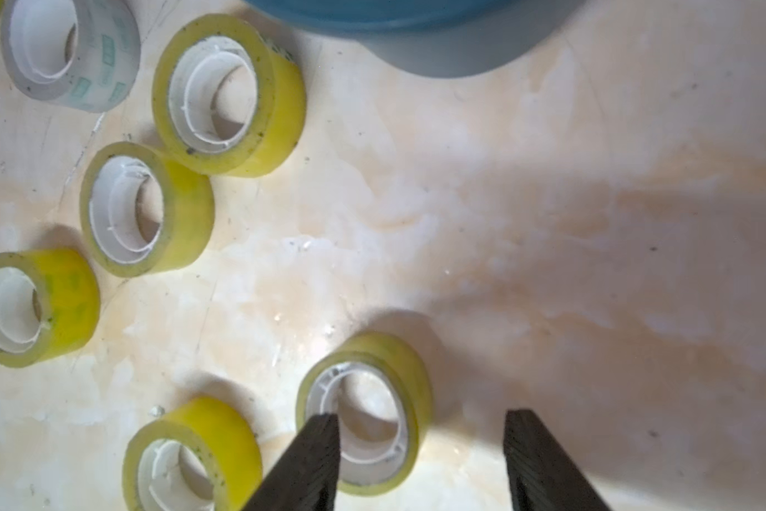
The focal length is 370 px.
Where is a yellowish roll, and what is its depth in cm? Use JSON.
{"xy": [20, 296], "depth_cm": 16.5}
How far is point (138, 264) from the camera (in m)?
0.135
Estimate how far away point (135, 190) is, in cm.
14.9
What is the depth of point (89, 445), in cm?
16.8
